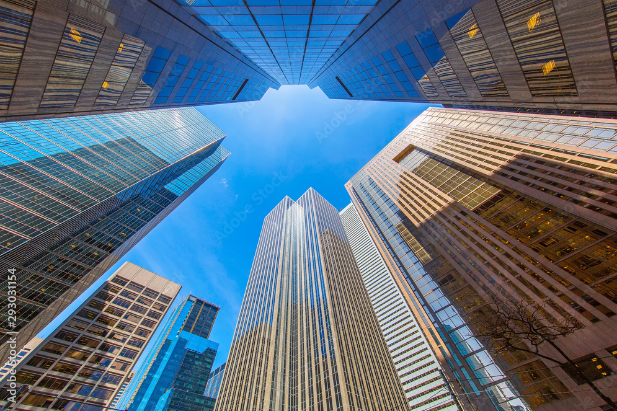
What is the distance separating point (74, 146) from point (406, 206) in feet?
304

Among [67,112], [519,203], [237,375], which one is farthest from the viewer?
[237,375]

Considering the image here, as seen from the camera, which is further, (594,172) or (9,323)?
(9,323)

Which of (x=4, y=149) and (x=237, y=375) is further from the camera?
(x=237, y=375)

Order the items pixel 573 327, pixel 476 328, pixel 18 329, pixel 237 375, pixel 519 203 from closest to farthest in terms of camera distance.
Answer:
pixel 573 327 → pixel 476 328 → pixel 519 203 → pixel 18 329 → pixel 237 375

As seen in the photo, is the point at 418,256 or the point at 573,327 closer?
the point at 573,327

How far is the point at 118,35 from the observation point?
1594 cm

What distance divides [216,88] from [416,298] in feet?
149

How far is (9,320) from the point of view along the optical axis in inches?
1670

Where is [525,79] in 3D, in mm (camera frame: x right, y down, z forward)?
(18600, -10760, 19540)

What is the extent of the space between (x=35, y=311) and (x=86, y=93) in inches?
2386

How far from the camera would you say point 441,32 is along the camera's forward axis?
62.1ft

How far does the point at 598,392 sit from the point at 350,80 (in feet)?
137

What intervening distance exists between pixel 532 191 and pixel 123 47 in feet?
172

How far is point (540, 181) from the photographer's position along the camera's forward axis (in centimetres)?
3589

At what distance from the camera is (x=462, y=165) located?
51.1 m

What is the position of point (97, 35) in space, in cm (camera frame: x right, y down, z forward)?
(-1392, -1124, 1514)

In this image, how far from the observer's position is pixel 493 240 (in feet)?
112

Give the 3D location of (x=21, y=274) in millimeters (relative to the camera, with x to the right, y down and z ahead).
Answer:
(-60678, 14585, 48404)

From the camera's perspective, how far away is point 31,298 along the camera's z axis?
49.5 meters

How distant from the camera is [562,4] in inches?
559

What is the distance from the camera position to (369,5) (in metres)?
19.2

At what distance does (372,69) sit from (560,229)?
32155 mm
